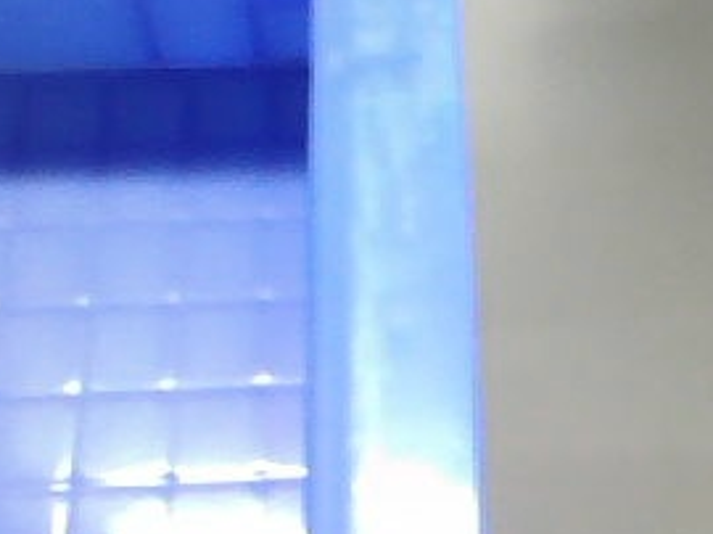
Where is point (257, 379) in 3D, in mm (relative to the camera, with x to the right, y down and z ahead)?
(-23, 27, 305)

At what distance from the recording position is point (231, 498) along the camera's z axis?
1.035 ft

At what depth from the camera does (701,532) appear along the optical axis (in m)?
1.297

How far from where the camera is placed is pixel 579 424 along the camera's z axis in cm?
137.5

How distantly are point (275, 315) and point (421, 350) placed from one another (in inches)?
8.88

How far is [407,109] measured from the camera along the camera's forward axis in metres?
0.130

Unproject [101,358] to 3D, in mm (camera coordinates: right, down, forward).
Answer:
(-56, 20, 284)

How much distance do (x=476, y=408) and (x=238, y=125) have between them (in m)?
0.209

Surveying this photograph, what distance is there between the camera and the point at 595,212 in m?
1.535

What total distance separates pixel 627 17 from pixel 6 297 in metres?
1.525

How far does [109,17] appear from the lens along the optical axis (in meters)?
0.295

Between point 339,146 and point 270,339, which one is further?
point 270,339

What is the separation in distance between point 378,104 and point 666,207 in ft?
4.701

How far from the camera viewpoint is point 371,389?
11.2cm

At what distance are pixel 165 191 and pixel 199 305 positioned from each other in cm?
3.2

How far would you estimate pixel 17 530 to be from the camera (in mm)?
269

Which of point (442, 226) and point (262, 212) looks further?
point (262, 212)

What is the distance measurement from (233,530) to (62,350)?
6.9 centimetres

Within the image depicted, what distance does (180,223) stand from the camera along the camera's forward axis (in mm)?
317

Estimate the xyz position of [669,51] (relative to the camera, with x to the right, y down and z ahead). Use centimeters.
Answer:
(39.8, -27.3, 166.3)
